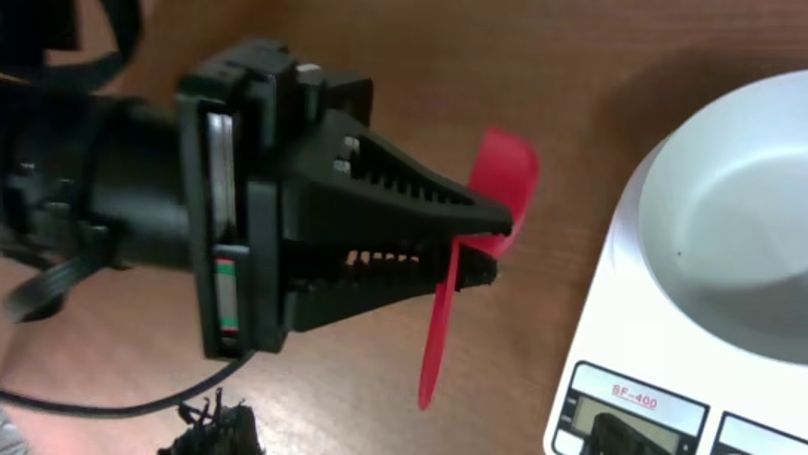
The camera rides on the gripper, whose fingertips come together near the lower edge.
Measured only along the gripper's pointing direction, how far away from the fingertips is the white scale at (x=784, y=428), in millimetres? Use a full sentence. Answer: Along the gripper's pointing direction, the white scale at (x=784, y=428) lies ahead of the fingertips by 97 mm.
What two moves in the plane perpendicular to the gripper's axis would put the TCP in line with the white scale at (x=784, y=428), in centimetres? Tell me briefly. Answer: It's 16.5 cm to the right and 9.2 cm down.
